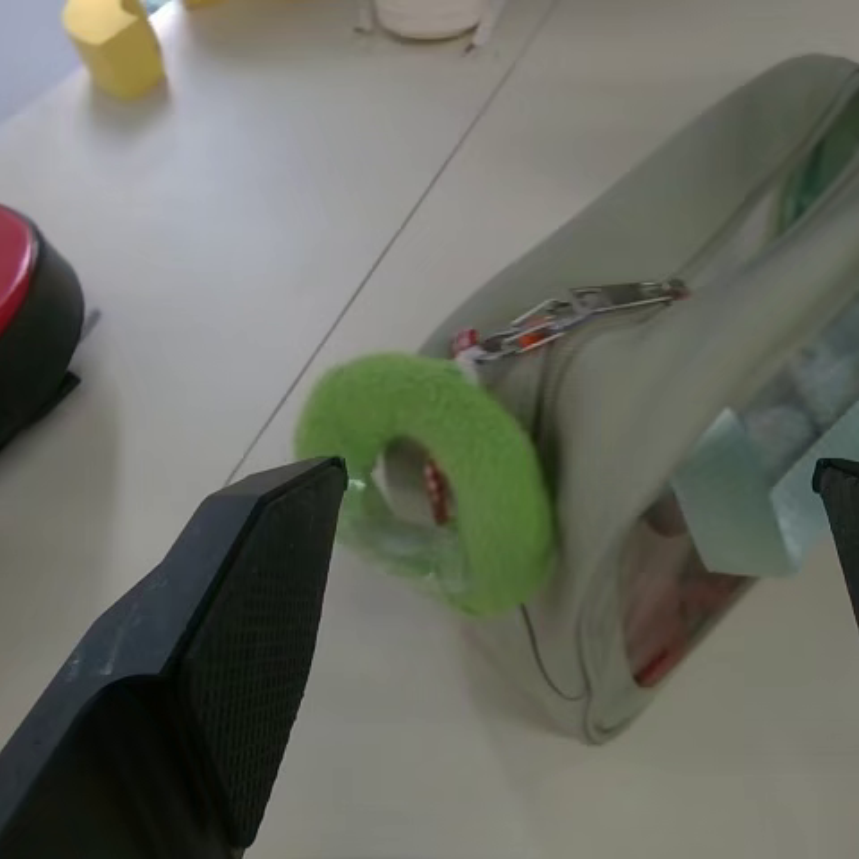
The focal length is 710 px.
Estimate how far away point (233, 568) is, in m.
0.067
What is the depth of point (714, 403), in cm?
17.0
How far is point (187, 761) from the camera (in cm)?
6.1
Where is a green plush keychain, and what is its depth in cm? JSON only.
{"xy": [489, 559], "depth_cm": 16.4}
